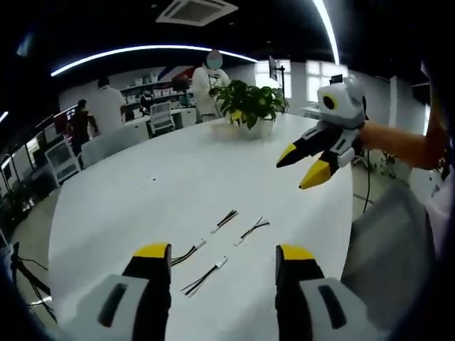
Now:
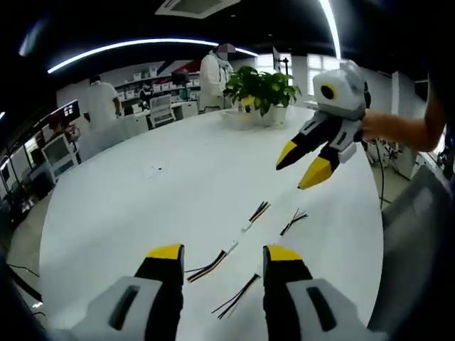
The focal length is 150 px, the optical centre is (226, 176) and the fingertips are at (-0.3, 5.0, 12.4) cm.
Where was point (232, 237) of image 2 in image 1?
[203, 237]
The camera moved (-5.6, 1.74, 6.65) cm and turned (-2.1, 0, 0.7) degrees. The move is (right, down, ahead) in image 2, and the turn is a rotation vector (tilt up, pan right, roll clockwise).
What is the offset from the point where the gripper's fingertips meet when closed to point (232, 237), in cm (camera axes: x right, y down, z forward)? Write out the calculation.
In image 1: (203, 237)
Lens distortion: too large to triangulate
Depth by eye ~ 22.6 cm
Right of the camera ~ 1.1 cm
Down from the camera ~ 9.8 cm
From the fingertips = (right, down, depth) - fingertips = (1.1, 9.8, 22.6) - (-0.3, 5.0, 12.4) = (1.4, 4.8, 10.2) cm
Would closing now pinch that exact spot? no
